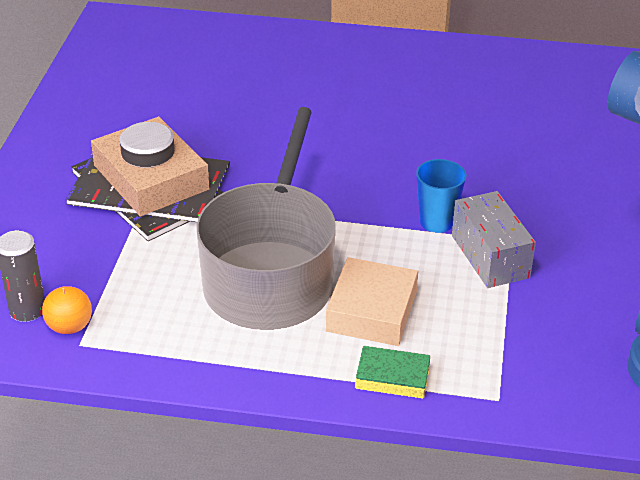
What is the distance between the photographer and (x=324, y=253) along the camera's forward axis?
1747 millimetres

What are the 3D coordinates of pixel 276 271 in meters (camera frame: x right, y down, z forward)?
(-0.060, 0.043, 1.710)

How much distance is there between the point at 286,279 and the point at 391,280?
0.555 ft

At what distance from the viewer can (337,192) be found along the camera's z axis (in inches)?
80.01

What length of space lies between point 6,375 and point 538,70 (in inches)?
45.38

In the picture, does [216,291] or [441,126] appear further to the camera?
[441,126]

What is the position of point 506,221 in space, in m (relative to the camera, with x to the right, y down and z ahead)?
(0.280, -0.028, 1.862)

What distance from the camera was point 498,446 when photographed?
1.633m

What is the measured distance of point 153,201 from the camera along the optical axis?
1.942m

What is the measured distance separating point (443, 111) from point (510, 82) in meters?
0.162

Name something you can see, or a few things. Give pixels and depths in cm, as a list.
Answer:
- sponge (393, 371): 168.9 cm
- can (21, 276): 173.3 cm

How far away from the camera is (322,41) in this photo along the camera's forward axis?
7.849 feet

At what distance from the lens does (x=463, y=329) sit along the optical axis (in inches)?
70.44

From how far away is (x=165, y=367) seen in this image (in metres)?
1.727

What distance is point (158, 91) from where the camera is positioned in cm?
225.5

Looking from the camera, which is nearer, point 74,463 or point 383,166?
point 383,166

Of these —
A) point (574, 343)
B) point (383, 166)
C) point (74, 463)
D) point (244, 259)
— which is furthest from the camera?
point (74, 463)

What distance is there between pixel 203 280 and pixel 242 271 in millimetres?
112
